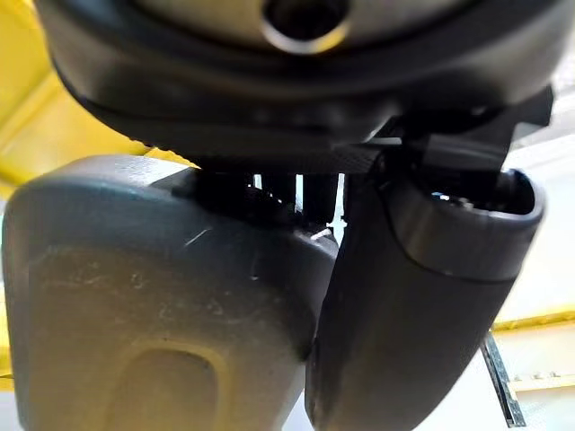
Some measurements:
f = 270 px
- excess range of the point at (237, 351) relative to the point at (410, 285): 1.3 inches.
- viewer distance to the point at (236, 390): 4.6 inches.
- the point at (199, 280) range from camera: 4.0 inches.
